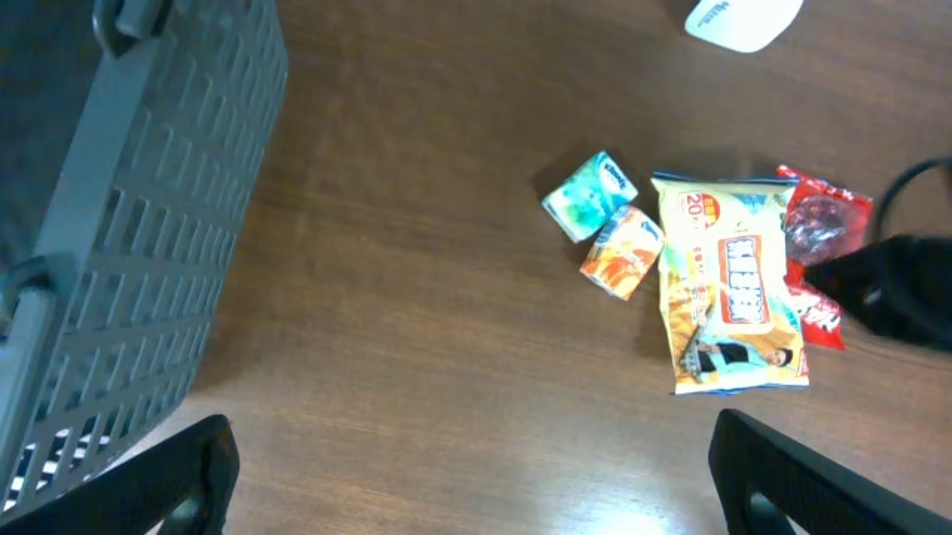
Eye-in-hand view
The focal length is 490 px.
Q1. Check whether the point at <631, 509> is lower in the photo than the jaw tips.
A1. yes

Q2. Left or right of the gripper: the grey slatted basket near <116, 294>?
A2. left

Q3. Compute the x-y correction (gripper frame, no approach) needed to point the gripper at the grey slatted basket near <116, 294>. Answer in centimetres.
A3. left by 16.8, then down by 3.7

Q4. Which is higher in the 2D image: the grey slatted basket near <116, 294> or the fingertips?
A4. the grey slatted basket near <116, 294>

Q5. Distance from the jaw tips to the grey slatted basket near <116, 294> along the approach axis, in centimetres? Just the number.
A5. 12.4

